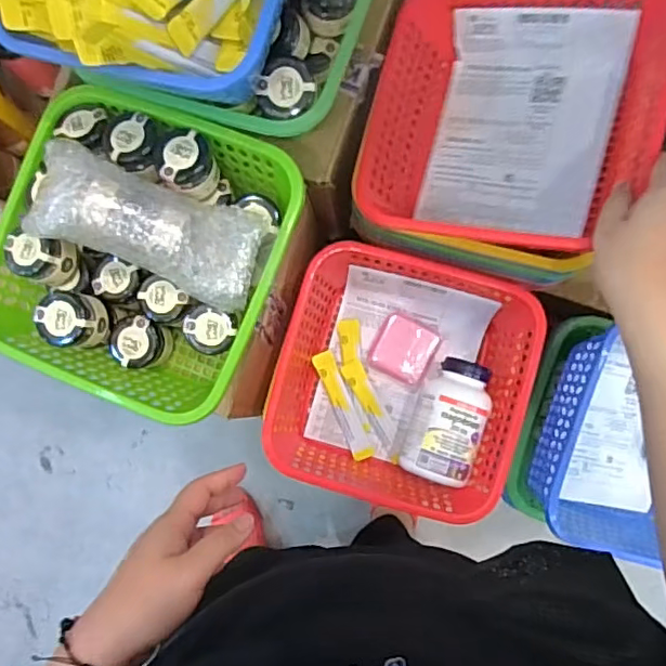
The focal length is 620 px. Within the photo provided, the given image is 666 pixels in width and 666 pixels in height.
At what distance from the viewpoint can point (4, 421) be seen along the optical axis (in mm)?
1407

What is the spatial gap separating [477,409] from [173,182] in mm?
328

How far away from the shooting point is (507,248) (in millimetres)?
543

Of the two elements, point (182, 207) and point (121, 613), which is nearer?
point (121, 613)

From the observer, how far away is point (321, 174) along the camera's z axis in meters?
0.552

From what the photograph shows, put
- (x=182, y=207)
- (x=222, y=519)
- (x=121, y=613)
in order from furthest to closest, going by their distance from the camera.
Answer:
1. (x=222, y=519)
2. (x=182, y=207)
3. (x=121, y=613)

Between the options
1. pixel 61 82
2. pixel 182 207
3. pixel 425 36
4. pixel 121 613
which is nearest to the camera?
pixel 121 613

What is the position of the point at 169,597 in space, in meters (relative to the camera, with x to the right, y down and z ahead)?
(-0.100, 0.161, 0.358)

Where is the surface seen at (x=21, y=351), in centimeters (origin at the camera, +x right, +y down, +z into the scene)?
(-24.6, 1.6, 47.4)

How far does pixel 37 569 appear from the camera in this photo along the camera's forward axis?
4.258ft

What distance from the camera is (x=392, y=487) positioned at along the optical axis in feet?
1.899

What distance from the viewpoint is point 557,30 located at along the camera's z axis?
0.574 meters

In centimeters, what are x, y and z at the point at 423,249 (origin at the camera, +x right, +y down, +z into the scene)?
(7.9, -7.1, 56.6)

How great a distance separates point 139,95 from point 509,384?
401mm

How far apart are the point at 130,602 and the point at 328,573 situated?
14.2 cm

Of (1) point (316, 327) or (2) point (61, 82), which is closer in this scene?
(2) point (61, 82)

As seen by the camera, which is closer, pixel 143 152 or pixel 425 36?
pixel 143 152

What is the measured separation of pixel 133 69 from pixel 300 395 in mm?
336

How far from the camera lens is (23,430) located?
139.0 cm

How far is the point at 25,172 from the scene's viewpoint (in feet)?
1.593

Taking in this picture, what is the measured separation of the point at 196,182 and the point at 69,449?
108.2 centimetres

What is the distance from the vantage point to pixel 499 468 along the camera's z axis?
0.562 metres

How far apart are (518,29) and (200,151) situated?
1.026 ft
